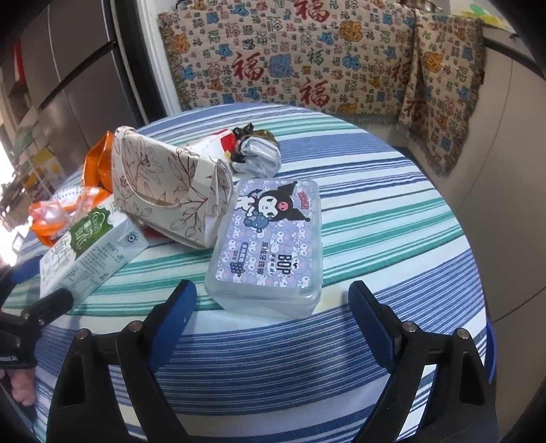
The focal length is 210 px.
Prompt: Give the pixel coordinates of a crumpled silver wrapper. Not visible? Then just say missing.
Response: <259, 153>

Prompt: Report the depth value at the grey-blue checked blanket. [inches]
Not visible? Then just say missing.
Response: missing

